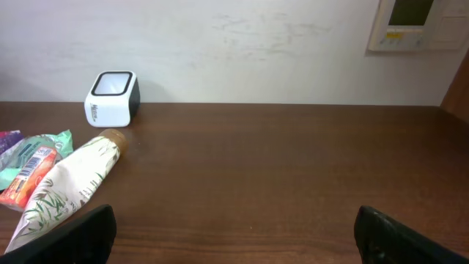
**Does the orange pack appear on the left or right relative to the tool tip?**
Left.

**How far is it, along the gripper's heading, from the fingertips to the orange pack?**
Approx. 142 mm.

